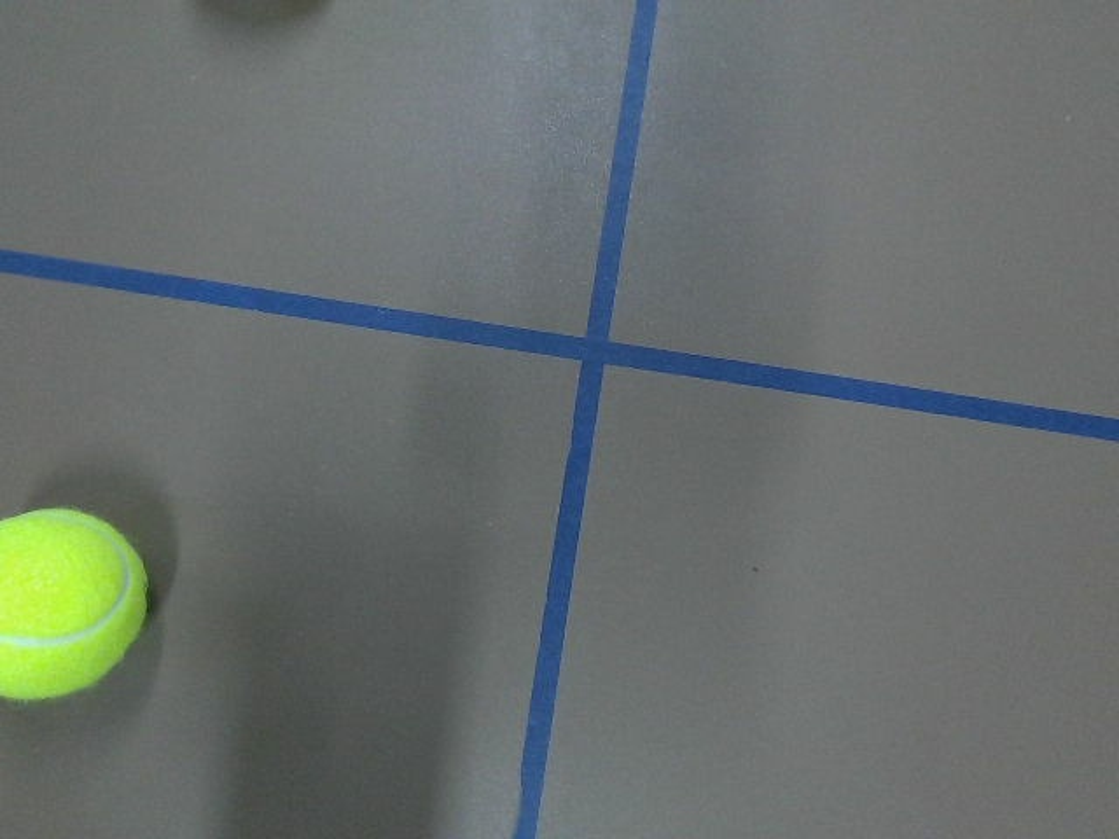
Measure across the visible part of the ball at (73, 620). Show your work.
Physical size: about 6.5 cm
Edge pixels: (73, 511), (73, 691)
Apparent size = 691 - 511 = 180 px
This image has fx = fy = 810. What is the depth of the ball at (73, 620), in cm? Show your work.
Depth = focal length * physical size / apparent size = 810 * 6.5 / 180 = 29.2 cm
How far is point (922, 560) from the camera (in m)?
0.35
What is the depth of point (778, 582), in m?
0.35
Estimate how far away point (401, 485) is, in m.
0.35
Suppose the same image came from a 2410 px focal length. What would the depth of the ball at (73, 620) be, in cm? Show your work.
Depth = focal length * physical size / apparent size = 2410 * 6.5 / 180 = 87.0 cm
